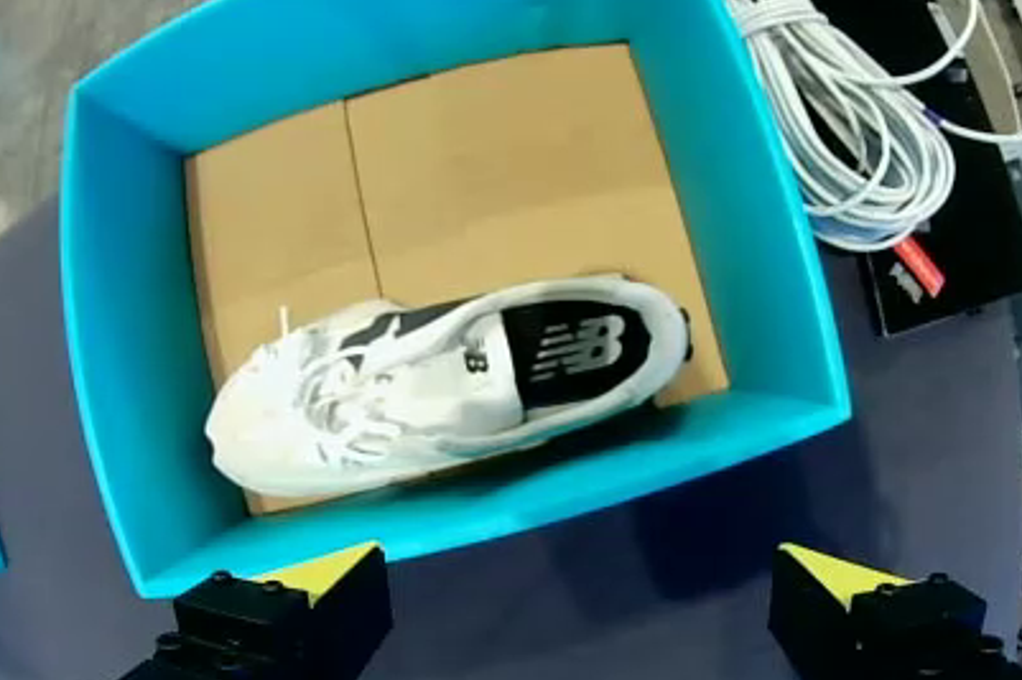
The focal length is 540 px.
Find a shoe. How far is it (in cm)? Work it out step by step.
Pixel: (386, 393)
Edges: (438, 306), (457, 463)
Apparent size = sqrt((457 - 438)^2 + (463 - 306)^2) = 158 px
Real size: about 7.7 cm
Distance from the camera = focal length * real size / apparent size = 540 * 7.7 / 158 = 26.3 cm
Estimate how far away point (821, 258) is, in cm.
37.2
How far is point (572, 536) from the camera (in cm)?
35.2
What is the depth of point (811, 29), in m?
0.31
